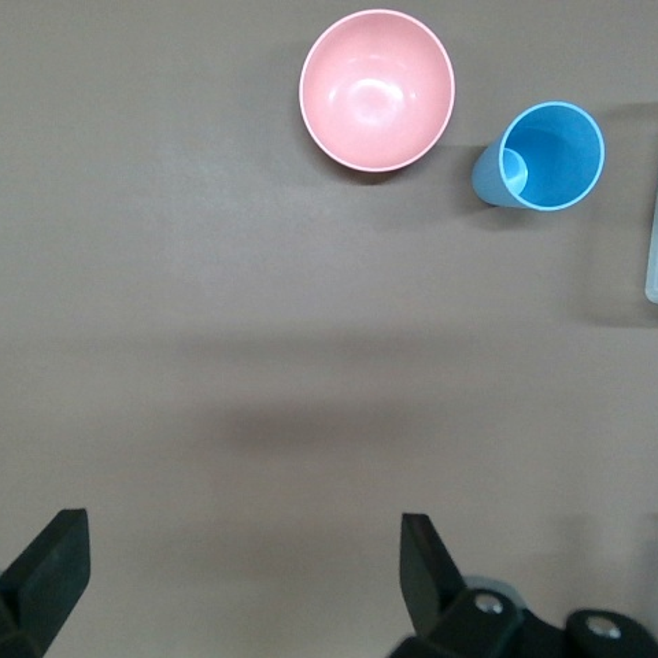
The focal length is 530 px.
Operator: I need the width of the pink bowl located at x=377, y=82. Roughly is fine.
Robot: The physical width of the pink bowl located at x=377, y=82 comes out to 0.13 m.
